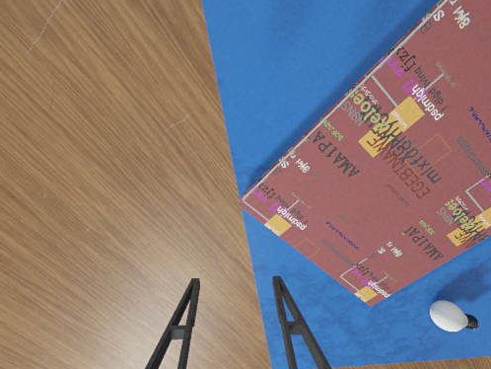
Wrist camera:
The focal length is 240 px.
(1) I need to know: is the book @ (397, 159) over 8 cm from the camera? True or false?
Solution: True.
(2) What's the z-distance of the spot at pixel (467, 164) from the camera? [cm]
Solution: Roughly 15.0 cm.
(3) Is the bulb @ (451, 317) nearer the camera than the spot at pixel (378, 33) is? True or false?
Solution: False.
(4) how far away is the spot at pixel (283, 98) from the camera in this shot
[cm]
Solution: The depth is 14.4 cm.
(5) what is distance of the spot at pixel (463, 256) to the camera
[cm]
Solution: 19.6 cm, roughly.
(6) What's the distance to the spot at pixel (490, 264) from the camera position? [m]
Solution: The camera is 0.199 m from the spot at pixel (490, 264).
